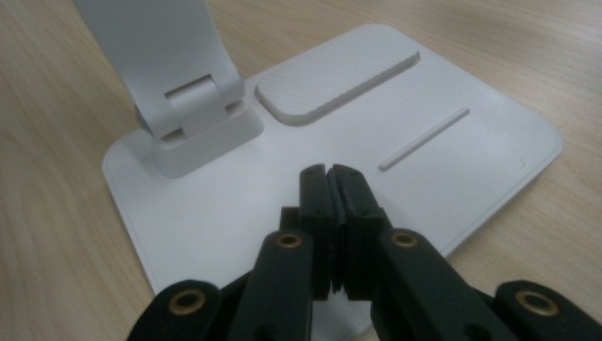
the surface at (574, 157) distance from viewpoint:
14 cm.
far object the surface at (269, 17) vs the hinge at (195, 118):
The surface at (269, 17).
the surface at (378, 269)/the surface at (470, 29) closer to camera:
The surface at (378, 269).
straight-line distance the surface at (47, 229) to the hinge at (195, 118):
9 cm.
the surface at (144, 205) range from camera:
12 cm.
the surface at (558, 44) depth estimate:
20 cm.
